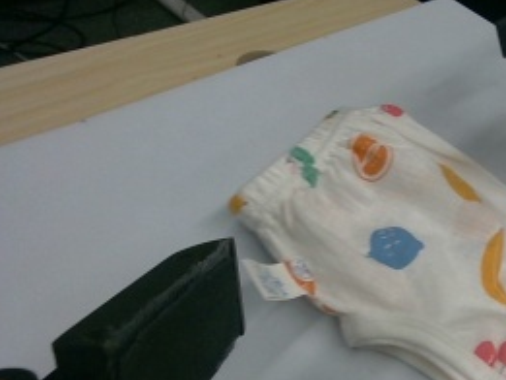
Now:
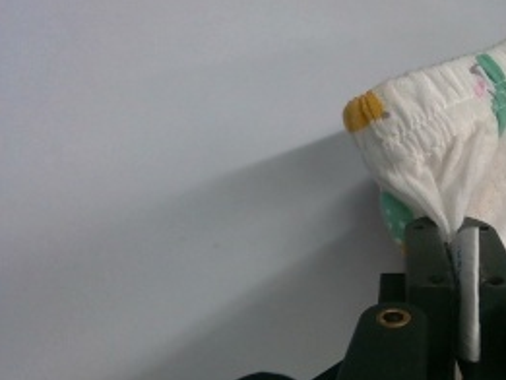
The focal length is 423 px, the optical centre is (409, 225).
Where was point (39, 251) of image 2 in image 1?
[131, 273]
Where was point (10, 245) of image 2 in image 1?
[117, 272]
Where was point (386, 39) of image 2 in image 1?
[321, 97]
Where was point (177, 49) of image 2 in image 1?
[180, 140]
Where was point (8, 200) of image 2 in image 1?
[110, 250]
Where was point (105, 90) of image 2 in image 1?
[144, 177]
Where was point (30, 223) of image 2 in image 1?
[123, 260]
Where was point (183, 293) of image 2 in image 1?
hidden
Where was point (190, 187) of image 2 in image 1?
[203, 226]
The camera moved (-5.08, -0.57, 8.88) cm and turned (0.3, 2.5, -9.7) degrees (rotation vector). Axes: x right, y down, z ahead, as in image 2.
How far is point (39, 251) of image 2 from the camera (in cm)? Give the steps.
In image 1: (131, 273)
Lens distortion: small
With the camera's turn undone = (131, 273) rotated by (-0.3, -2.5, 9.7) degrees = (99, 226)
Parallax in x = 99 - 39 = 60 px
Pixels from centre = 99 - 409 = -310 px
Depth = (focal length * move right - pixels from centre * move ahead) / parallax = (423 * (-5.08) - (-310) * 8.88) / 60 = (-2148.84 - (-2752.8)) / 60 = 603.96 / 60 = 10.1 cm
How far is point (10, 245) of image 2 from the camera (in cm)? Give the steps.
In image 1: (117, 272)
Lens distortion: small
With the camera's turn undone = (117, 272) rotated by (-0.3, -2.5, 9.7) degrees = (85, 223)
Parallax in x = 85 - 10 = 75 px
Pixels from centre = 85 - 409 = -324 px
Depth = (focal length * move right - pixels from centre * move ahead) / parallax = (423 * (-5.08) - (-324) * 8.88) / 75 = (-2148.84 - (-2877.12)) / 75 = 728.28 / 75 = 9.7 cm
